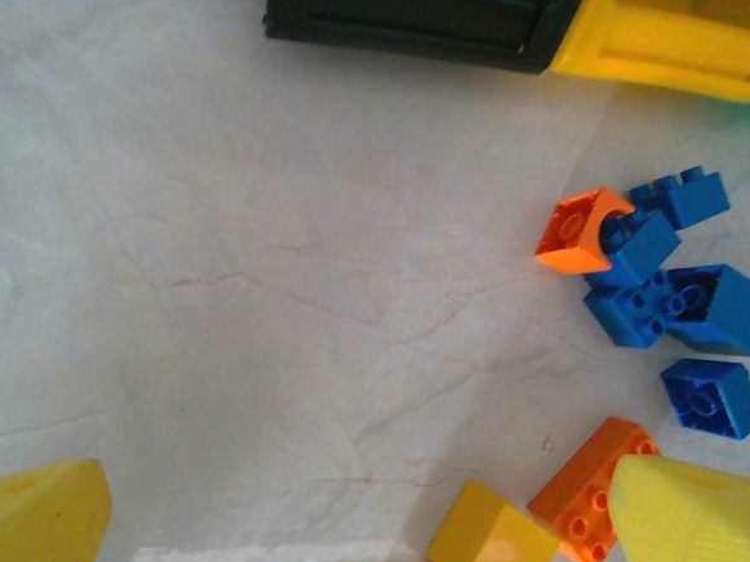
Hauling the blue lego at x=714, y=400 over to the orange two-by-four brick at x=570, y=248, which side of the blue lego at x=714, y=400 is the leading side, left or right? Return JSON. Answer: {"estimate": "left"}
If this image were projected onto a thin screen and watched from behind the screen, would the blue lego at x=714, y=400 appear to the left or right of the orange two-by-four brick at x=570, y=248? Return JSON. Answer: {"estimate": "left"}
